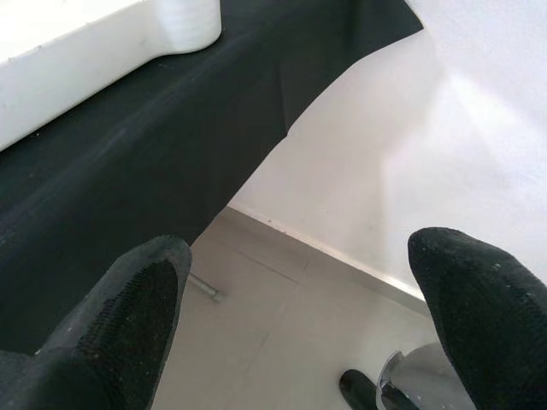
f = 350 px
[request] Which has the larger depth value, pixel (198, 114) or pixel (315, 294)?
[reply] pixel (315, 294)
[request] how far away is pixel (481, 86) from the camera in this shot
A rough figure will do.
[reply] 0.42 metres
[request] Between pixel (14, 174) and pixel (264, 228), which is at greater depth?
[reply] pixel (264, 228)
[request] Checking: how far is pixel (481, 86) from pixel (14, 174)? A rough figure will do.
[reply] 0.47 metres
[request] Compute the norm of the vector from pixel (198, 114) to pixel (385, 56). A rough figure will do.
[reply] 0.33 metres
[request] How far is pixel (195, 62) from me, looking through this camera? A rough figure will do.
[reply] 0.22 metres
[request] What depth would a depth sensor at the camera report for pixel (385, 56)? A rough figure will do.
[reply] 0.45 metres
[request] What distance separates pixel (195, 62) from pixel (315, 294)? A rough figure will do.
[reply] 0.75 metres
